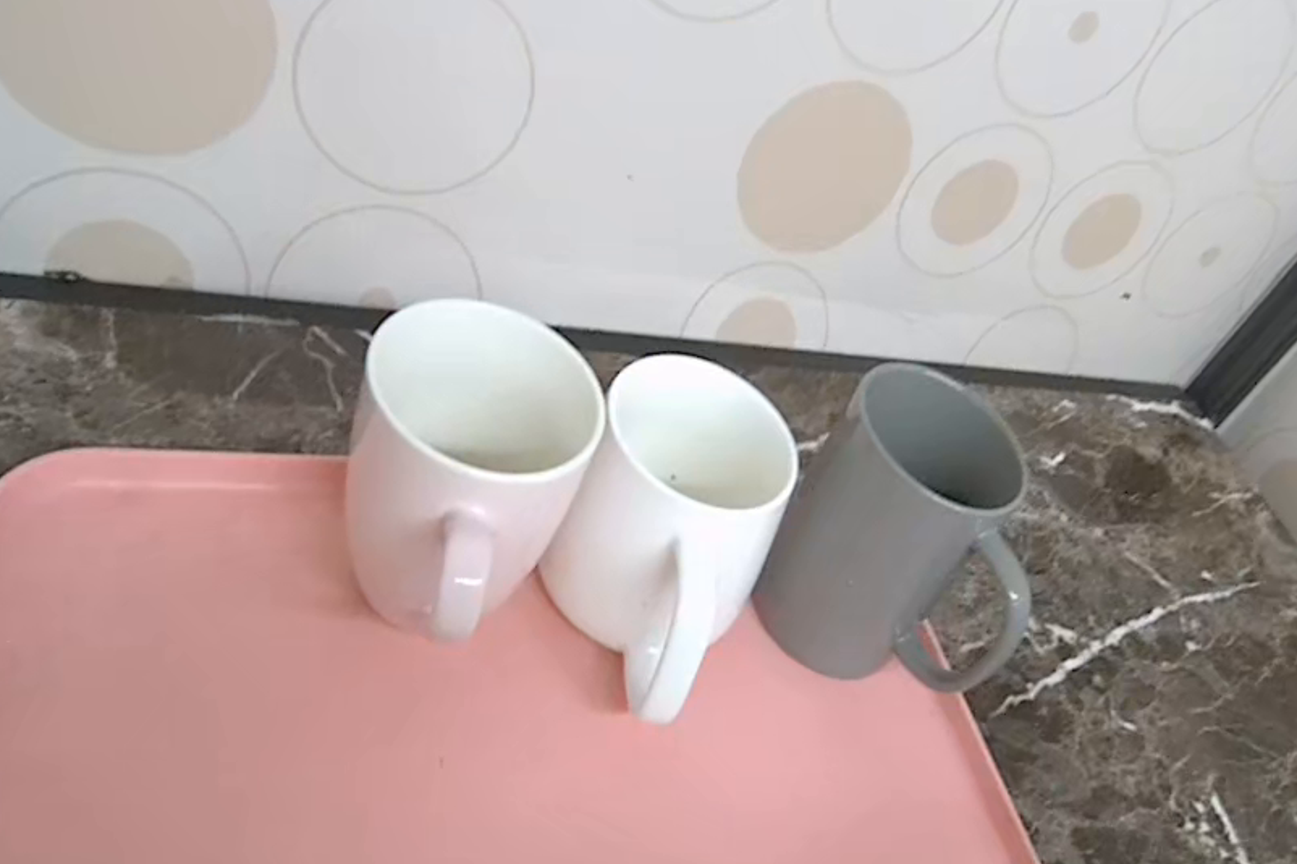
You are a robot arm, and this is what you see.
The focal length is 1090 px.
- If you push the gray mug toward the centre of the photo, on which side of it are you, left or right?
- right
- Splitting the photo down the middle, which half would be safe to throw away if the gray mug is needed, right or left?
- left
